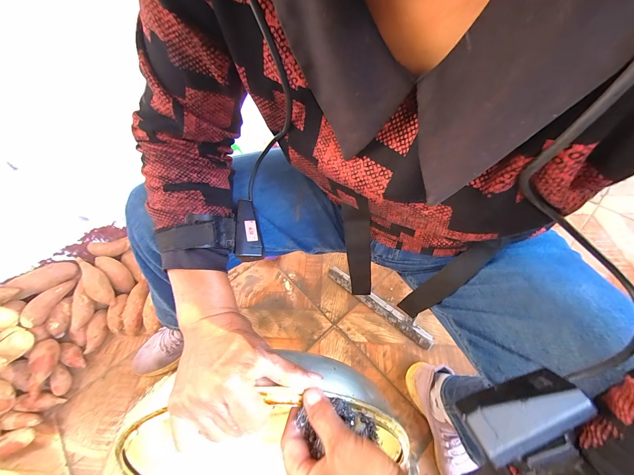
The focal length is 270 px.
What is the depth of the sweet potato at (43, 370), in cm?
62.1
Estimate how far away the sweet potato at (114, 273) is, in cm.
75.5
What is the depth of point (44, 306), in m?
0.654
